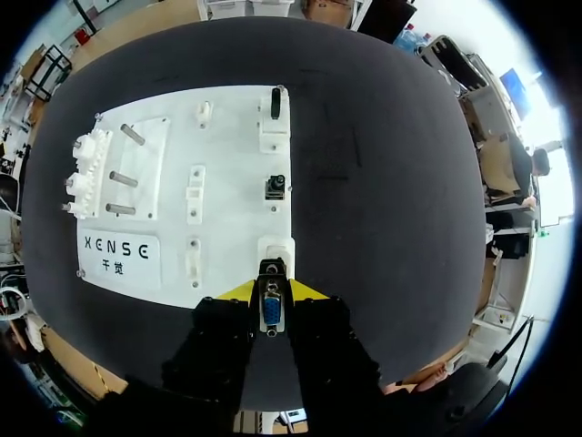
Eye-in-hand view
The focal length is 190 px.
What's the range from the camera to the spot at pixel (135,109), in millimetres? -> About 176 millimetres from the camera.
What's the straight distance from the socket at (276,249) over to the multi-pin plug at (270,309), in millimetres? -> It's about 55 millimetres.
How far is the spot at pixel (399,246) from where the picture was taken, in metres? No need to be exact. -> The camera is 0.21 metres from the spot at pixel (399,246).
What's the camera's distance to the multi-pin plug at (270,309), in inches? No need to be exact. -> Somewhere near 4 inches.
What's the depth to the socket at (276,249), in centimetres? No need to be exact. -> About 15 centimetres.
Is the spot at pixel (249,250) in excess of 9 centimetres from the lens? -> Yep
